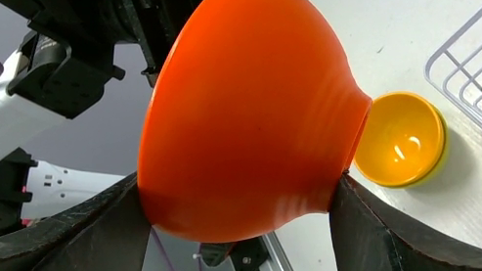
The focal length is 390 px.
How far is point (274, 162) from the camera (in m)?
0.122
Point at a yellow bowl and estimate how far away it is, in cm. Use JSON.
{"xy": [401, 146], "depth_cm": 47.6}
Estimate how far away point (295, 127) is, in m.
0.122
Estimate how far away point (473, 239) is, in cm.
41.1
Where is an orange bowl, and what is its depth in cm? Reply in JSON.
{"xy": [258, 108], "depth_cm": 11.5}
